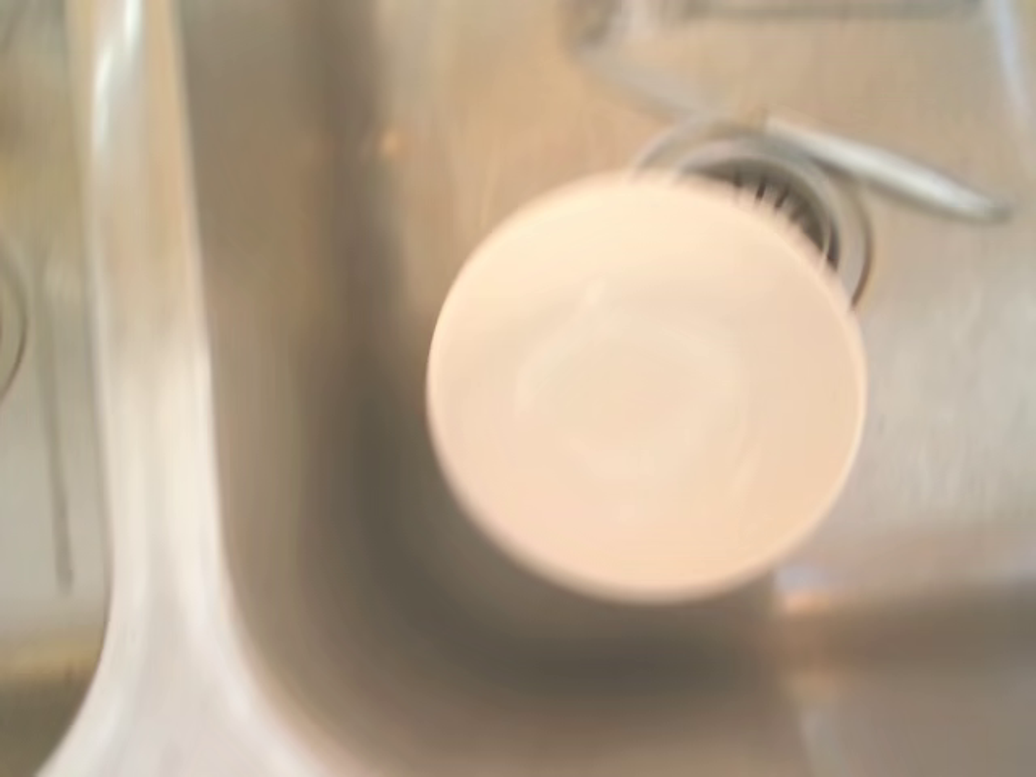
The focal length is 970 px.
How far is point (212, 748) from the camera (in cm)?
23.9
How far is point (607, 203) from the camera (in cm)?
33.8
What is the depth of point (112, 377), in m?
0.251
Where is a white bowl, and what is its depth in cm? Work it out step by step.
Location: (649, 373)
Endpoints: (430, 362), (864, 417)
Size in the image = √((864 − 430)² + (417 − 362)²) = 437 px
True size ≈ 15.0 cm
Distance from the camera = focal length × true size / size in the image = 970 × 15.0 / 437 = 33.3 cm
